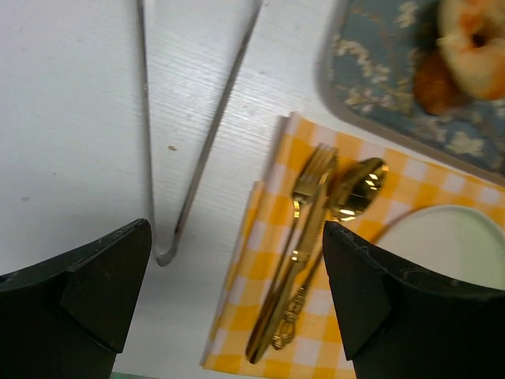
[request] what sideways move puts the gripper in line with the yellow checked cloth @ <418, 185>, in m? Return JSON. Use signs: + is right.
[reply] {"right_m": 0.177}
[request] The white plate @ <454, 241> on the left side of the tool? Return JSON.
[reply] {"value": false}
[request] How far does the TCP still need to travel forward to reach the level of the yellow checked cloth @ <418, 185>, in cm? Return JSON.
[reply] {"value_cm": 12.1}
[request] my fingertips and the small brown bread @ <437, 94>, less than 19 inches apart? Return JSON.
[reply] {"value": true}
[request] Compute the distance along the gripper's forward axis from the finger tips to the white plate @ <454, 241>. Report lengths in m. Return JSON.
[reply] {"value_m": 0.088}
